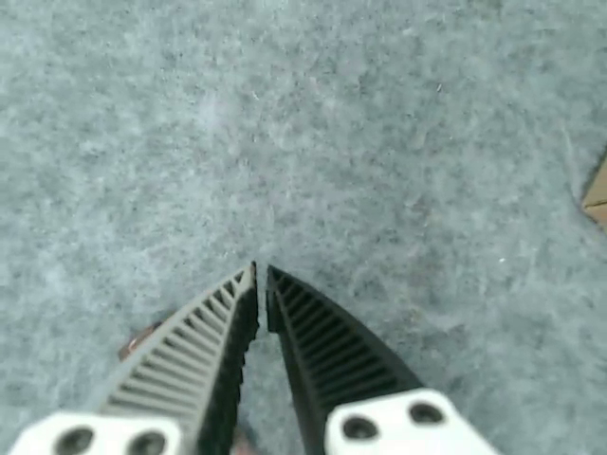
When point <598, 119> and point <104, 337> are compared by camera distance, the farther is point <598, 119>.
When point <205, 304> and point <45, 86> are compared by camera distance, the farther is point <45, 86>.
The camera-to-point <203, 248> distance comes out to 15.6 centimeters.
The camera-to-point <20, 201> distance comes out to 15.2 centimeters.
